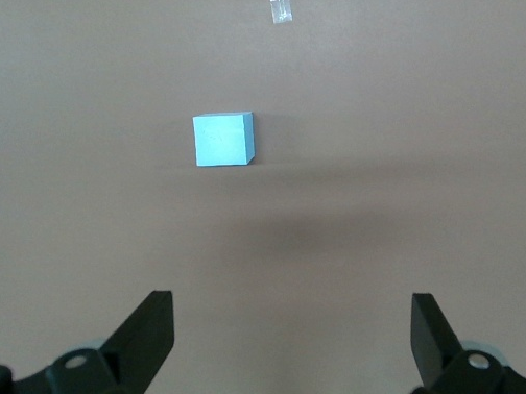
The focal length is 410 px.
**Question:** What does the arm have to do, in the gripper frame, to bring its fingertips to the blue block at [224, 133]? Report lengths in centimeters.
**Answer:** Left: 10.1 cm, up: 5.2 cm and forward: 31.4 cm.

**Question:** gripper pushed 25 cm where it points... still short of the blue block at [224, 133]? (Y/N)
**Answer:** Y.

